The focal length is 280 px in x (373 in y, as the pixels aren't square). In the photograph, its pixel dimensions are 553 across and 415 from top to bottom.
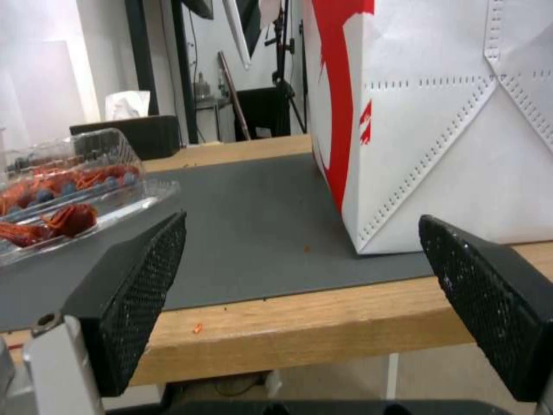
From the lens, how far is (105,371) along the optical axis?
70 mm

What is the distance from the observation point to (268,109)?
2.599 m

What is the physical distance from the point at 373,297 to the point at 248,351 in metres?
0.085

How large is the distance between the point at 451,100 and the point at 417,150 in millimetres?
32

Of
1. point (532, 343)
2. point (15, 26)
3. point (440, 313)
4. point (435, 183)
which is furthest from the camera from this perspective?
point (15, 26)

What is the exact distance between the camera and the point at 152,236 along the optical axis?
9.8 cm

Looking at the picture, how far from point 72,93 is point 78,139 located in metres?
0.380

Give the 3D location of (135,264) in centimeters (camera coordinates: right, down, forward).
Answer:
(-4.3, 1.3, 8.4)

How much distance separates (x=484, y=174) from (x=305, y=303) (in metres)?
0.144

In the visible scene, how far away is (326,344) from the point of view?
0.168 metres

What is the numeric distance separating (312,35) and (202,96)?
1.720 metres

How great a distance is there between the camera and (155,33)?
101.2 cm

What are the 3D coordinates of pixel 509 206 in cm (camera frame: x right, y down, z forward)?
(16.6, -0.1, 19.7)

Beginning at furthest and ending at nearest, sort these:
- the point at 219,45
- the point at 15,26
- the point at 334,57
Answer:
the point at 219,45
the point at 15,26
the point at 334,57

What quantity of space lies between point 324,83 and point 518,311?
22.9cm

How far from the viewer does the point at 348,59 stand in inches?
8.21

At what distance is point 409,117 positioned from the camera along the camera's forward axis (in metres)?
0.191

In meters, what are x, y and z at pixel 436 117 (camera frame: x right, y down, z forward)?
(0.109, -0.046, 0.189)

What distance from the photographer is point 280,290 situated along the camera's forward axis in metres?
0.197

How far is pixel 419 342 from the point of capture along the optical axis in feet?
0.555

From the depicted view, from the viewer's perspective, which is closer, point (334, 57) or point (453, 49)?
point (453, 49)

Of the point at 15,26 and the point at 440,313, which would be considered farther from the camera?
the point at 15,26

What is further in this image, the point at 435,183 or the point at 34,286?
the point at 34,286
